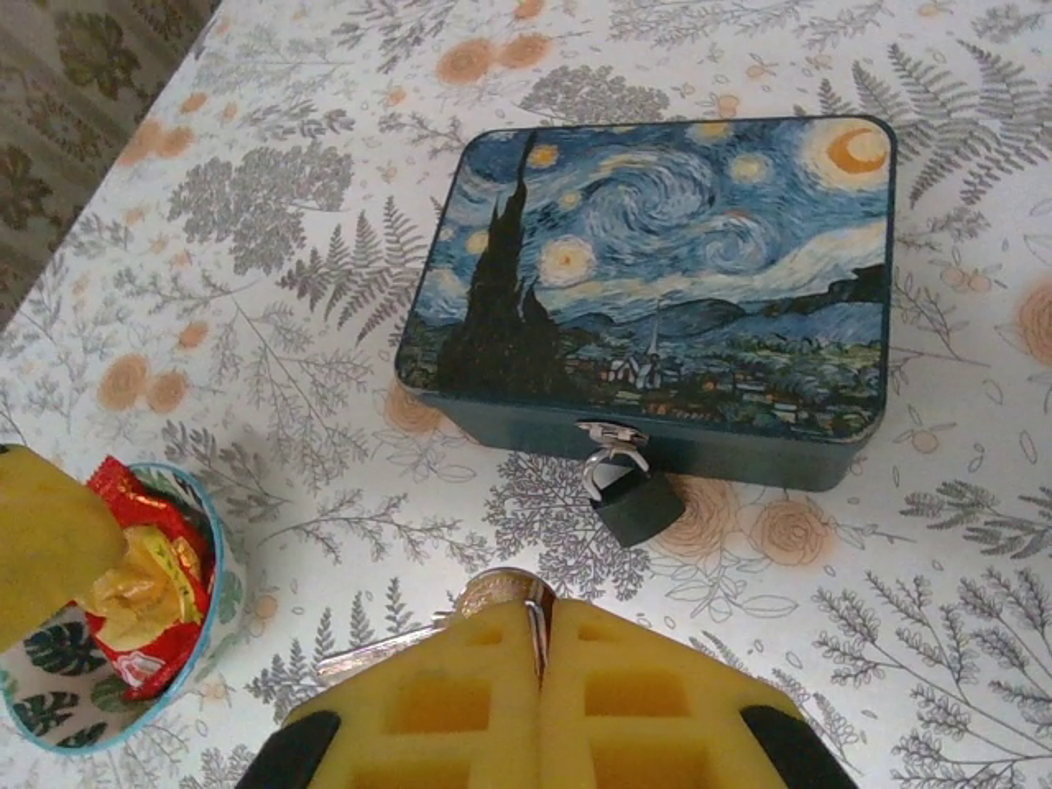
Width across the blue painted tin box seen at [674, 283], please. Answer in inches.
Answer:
Roughly 6.8 in.
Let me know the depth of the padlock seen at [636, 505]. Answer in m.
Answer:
About 0.257 m from the camera.
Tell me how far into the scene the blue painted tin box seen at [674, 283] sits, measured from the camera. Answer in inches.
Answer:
9.1 in, roughly.
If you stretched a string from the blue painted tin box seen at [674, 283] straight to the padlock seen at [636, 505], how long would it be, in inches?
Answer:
Looks like 3.5 in.
